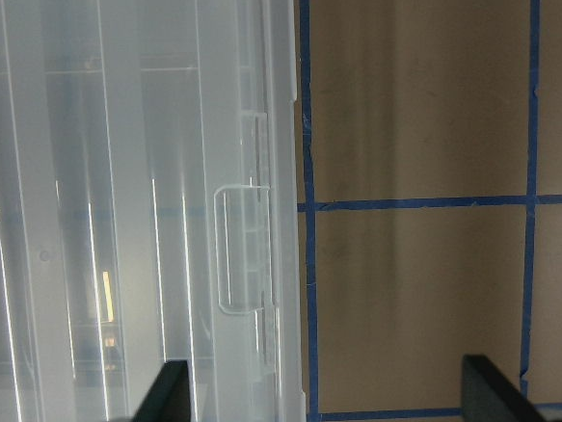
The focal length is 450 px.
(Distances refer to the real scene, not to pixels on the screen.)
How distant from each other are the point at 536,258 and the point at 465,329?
0.108 m

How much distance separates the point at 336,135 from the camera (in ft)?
1.518

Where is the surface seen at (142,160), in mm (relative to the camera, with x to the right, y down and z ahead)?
(-131, -48, 426)

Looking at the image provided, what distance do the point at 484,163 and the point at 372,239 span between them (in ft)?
0.464

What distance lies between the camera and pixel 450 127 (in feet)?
1.515

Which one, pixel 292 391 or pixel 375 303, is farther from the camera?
pixel 375 303

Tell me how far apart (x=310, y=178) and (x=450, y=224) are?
6.20 inches

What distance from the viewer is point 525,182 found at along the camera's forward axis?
1.538ft

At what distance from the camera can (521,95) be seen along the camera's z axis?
1.500ft

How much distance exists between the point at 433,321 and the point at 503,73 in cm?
27.1

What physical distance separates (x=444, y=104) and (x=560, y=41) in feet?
0.438

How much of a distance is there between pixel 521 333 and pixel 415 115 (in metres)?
0.269

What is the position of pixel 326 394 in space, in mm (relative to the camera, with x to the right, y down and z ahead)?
(50, 204, 500)

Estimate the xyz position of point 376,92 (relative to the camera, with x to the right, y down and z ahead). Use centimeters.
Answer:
(9.8, -12.2, 45.7)

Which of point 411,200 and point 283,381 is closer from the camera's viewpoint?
point 283,381

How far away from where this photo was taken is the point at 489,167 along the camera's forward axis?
0.467 meters

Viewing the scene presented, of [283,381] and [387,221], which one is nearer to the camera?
[283,381]

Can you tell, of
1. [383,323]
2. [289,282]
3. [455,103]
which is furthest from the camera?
[383,323]

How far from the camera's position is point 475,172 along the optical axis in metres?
0.468

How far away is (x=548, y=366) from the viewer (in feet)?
1.626

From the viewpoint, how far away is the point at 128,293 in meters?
0.431

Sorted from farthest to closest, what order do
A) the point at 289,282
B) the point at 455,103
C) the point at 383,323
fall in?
the point at 383,323 → the point at 455,103 → the point at 289,282

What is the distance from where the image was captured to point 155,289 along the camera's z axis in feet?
1.424
